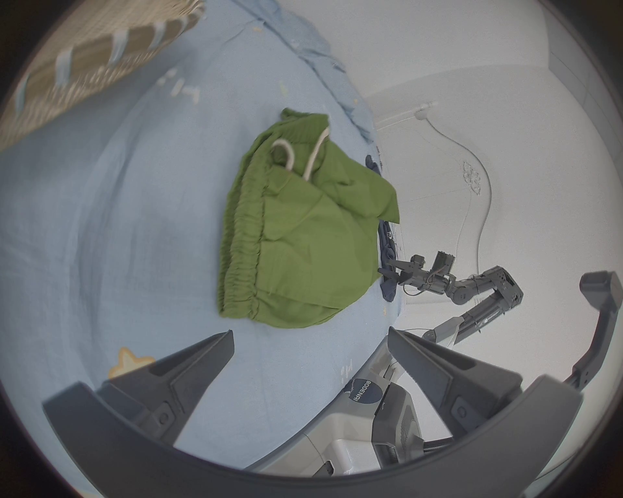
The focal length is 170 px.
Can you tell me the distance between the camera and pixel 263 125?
0.632ft

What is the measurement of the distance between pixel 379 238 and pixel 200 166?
23.30 inches

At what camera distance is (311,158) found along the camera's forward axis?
0.538ft

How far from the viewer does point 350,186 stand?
246mm

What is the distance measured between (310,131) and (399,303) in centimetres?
84.7

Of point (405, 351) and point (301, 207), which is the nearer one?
point (405, 351)

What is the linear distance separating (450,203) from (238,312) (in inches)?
44.06

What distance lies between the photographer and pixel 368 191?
32.0 cm

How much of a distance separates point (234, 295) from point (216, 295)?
16mm

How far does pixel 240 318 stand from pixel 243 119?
22.3cm

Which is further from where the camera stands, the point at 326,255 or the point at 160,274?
the point at 326,255

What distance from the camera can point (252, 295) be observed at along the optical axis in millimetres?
138

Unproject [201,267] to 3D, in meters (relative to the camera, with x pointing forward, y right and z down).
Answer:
(0.117, -0.085, 0.014)

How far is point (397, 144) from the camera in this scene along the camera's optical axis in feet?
3.307

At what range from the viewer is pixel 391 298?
1.904 feet

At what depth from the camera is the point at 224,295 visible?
121 millimetres

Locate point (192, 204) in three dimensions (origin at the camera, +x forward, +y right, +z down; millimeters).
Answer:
(116, -96, -36)

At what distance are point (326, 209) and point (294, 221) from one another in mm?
55

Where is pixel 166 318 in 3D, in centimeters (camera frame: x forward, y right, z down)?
(8.7, -9.9, 4.7)

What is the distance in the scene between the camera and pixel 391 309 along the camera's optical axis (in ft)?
2.014

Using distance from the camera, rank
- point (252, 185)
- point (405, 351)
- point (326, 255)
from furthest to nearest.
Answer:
point (326, 255) > point (252, 185) > point (405, 351)

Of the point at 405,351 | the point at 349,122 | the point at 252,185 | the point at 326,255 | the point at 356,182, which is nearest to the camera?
the point at 405,351

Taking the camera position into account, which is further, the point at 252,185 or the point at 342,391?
the point at 342,391
